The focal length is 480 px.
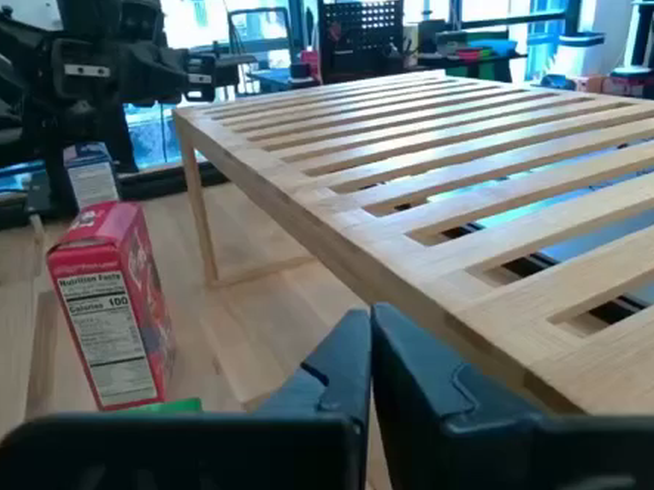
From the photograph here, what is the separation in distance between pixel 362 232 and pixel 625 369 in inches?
3.33

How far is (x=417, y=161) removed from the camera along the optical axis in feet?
0.70

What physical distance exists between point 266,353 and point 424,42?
9.526 feet

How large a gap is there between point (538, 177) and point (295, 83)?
2.39 m

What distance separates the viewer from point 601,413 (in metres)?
0.08

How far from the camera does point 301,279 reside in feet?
1.52

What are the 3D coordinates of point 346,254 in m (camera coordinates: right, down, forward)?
(0.006, 0.003, 0.156)

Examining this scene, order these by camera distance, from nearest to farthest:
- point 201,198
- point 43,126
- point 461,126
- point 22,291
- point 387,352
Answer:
point 387,352 < point 461,126 < point 201,198 < point 22,291 < point 43,126

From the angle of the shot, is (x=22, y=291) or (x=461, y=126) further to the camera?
(x=22, y=291)

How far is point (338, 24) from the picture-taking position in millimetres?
2326

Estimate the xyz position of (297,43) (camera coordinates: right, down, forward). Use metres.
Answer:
(-0.236, -1.613, 3.797)

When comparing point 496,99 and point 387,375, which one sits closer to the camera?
point 387,375

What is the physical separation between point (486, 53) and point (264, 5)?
1.74 meters

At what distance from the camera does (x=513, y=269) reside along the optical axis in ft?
0.45

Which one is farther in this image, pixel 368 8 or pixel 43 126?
pixel 368 8

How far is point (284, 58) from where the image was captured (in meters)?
3.77

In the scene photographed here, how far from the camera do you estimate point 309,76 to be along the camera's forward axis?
2.50 m

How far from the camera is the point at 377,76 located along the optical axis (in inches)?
100.00

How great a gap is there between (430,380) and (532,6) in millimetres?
5655

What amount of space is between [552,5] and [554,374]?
18.908ft

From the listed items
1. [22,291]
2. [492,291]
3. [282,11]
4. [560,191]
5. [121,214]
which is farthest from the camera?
[282,11]

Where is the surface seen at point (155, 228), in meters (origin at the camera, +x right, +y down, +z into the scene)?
(-0.217, -0.022, 0.606)

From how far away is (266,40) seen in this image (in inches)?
145.48
